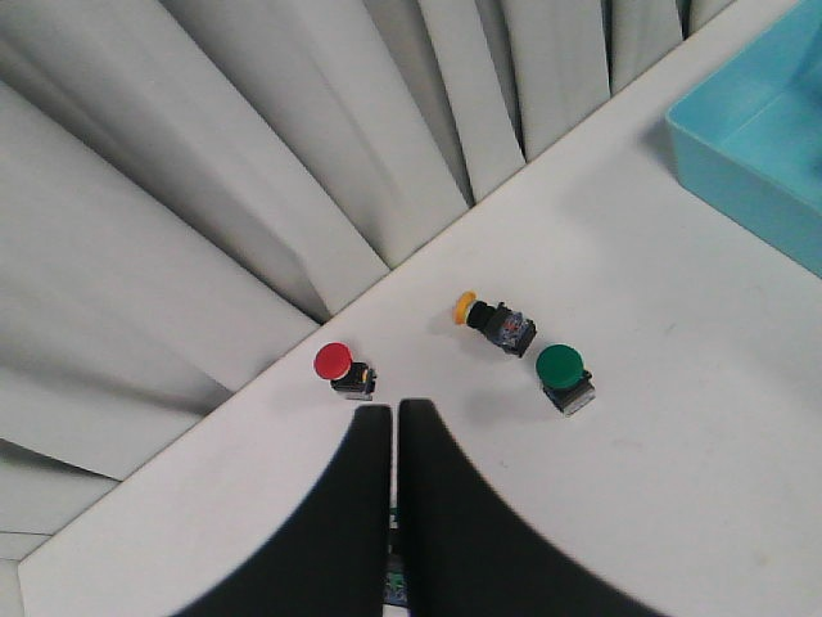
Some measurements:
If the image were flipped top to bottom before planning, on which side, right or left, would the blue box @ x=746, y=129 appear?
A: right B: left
A

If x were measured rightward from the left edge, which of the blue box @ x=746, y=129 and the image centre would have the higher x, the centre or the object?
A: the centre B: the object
B

